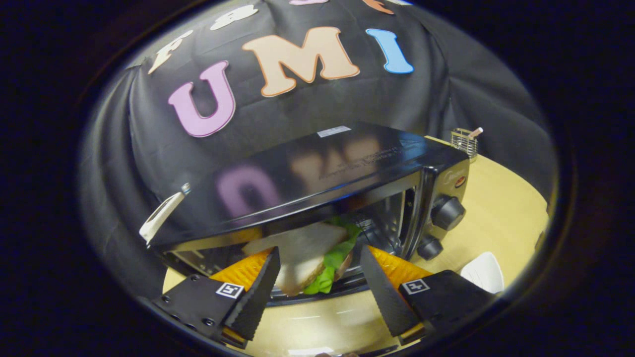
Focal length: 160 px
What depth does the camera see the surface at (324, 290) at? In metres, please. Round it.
0.15 metres

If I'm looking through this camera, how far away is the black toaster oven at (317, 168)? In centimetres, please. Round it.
13 centimetres

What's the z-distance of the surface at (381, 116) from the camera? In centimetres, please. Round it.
55 centimetres

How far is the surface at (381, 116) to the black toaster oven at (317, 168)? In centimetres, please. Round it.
56 centimetres

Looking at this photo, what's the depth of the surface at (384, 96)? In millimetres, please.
505 millimetres

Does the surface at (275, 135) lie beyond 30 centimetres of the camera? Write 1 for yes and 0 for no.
1

